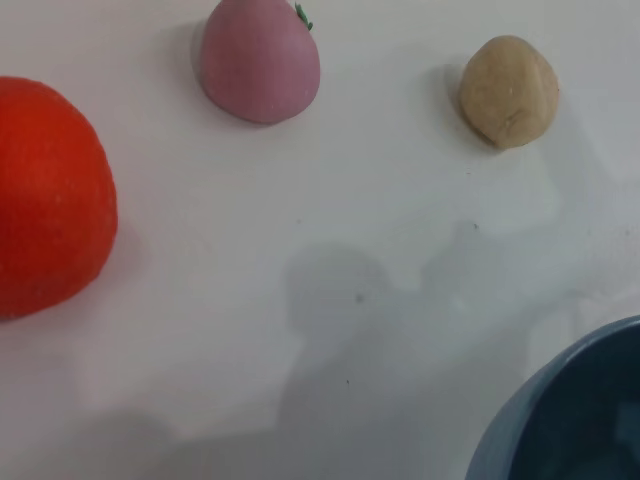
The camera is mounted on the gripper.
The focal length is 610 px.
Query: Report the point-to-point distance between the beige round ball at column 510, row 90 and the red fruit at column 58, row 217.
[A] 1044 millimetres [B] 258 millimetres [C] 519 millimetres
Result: B
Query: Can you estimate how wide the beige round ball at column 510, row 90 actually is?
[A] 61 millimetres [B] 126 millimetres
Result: A
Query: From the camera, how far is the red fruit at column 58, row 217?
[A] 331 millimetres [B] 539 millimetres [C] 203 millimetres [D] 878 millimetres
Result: C
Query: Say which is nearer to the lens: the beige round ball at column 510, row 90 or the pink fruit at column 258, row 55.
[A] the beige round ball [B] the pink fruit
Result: B
